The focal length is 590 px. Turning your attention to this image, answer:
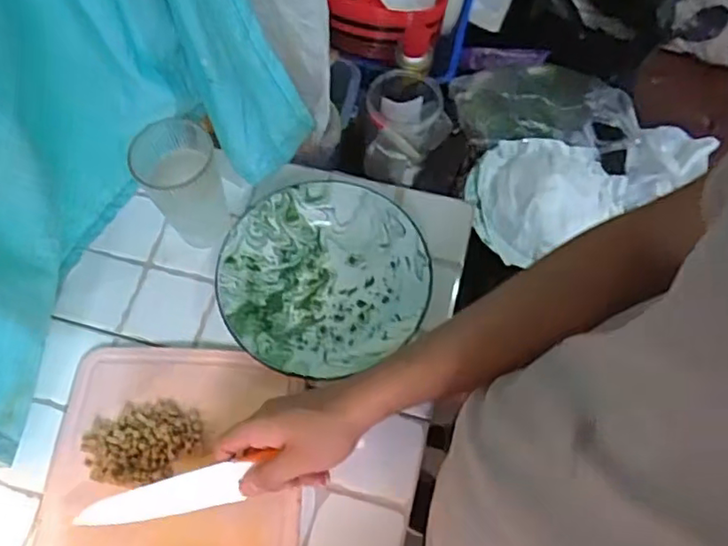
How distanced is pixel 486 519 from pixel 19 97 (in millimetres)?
432

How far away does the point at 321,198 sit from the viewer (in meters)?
0.644

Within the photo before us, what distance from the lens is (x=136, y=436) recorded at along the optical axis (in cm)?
54.6

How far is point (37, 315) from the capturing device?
18.85 inches

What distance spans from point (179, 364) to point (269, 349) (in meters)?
0.095

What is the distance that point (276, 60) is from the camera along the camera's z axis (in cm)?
61.2

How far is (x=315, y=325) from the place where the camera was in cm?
60.8

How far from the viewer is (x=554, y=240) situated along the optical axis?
0.810m

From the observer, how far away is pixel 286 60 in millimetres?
684

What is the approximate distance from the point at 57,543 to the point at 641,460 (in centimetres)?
50.7

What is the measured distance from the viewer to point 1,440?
0.484 metres

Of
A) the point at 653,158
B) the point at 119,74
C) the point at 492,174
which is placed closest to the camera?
the point at 119,74

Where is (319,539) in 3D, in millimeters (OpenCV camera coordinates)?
(-40, 239, 530)

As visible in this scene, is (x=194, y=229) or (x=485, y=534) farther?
(x=194, y=229)

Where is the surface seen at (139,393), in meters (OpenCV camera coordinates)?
(-0.223, 0.120, 0.575)

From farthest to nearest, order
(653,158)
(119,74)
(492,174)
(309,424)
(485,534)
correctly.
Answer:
1. (653,158)
2. (492,174)
3. (119,74)
4. (309,424)
5. (485,534)

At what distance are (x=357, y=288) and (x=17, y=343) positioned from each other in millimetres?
321

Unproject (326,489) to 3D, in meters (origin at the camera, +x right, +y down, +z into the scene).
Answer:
(-0.035, 0.199, 0.544)

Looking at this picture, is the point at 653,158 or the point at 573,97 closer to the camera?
the point at 573,97

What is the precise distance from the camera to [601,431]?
0.280 meters

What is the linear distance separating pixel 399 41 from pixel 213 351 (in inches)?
20.26

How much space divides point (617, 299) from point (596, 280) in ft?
0.063

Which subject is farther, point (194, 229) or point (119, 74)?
point (194, 229)
